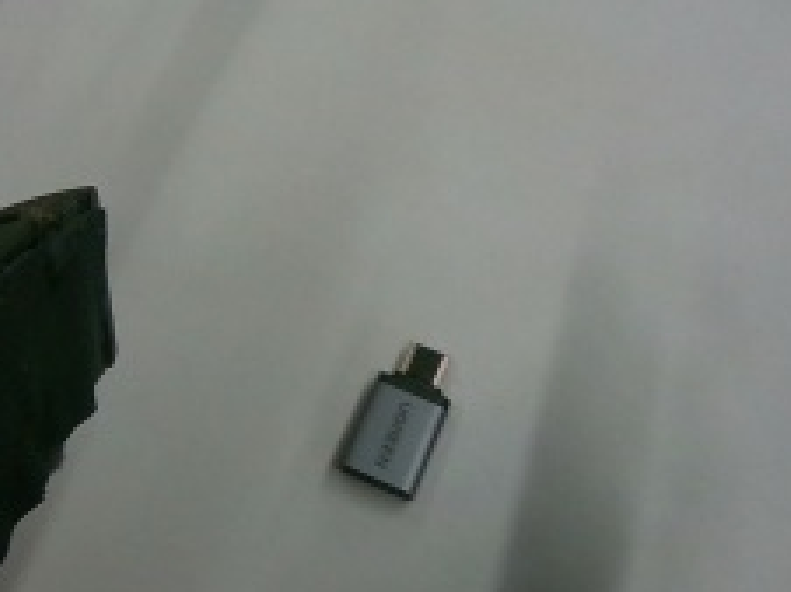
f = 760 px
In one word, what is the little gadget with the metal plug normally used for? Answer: Connecting
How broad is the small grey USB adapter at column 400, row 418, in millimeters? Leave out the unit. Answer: 15
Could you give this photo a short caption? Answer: Small grey adapter on a pale surface
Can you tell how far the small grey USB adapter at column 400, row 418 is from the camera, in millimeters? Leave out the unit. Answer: 135
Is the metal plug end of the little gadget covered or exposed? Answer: Exposed, with no cap on
